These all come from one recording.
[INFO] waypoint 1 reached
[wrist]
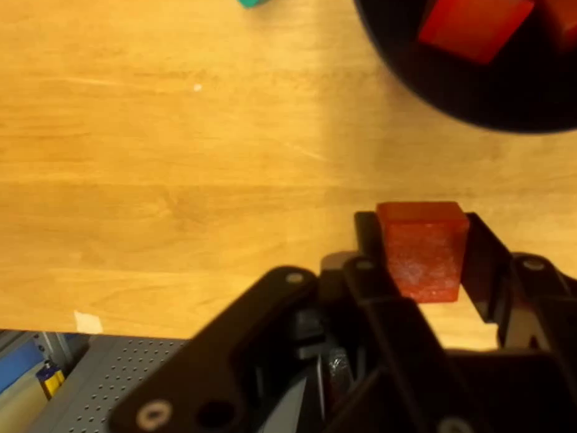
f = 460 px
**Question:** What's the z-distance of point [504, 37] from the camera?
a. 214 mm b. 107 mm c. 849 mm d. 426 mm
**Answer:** a. 214 mm

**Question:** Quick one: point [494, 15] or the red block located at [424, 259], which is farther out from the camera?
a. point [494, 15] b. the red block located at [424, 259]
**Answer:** a. point [494, 15]

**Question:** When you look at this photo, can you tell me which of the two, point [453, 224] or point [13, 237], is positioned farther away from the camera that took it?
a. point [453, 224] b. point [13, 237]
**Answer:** b. point [13, 237]

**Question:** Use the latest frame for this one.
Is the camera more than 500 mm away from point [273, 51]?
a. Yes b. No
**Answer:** b. No

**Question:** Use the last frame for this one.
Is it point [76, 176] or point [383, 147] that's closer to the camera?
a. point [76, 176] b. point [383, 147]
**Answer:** b. point [383, 147]

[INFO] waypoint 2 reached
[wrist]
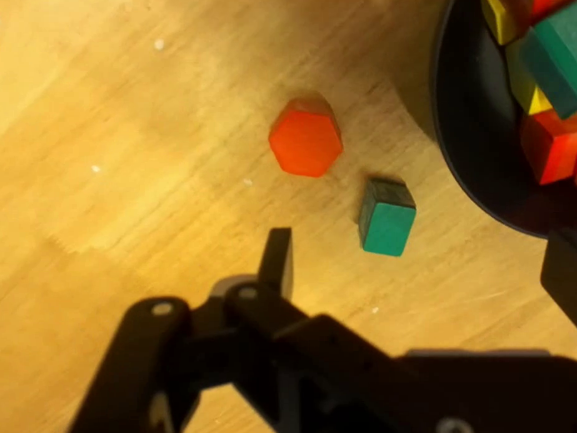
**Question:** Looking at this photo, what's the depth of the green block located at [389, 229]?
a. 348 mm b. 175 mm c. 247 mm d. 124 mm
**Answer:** c. 247 mm

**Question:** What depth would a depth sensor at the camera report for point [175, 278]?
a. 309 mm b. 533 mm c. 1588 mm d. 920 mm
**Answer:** a. 309 mm

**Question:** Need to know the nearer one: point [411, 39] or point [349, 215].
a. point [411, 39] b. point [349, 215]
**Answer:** a. point [411, 39]

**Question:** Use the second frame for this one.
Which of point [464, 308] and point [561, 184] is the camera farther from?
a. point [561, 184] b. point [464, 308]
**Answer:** b. point [464, 308]

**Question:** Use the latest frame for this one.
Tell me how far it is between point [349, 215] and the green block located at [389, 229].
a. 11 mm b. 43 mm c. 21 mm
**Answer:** b. 43 mm

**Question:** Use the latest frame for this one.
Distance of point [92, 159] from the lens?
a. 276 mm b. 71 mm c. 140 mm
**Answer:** a. 276 mm

